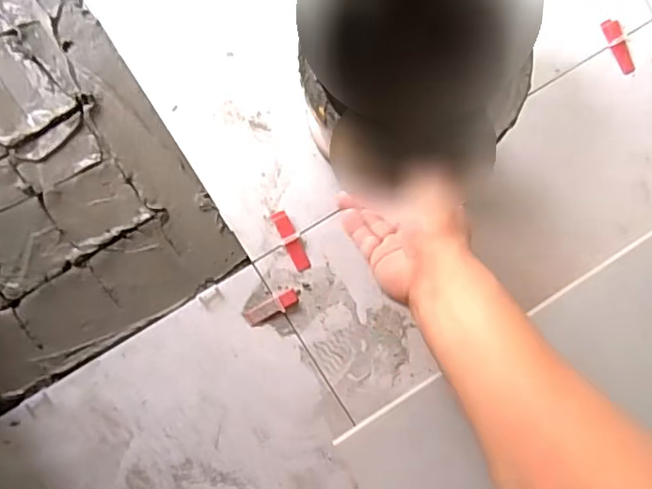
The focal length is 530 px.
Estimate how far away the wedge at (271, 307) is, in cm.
75.7
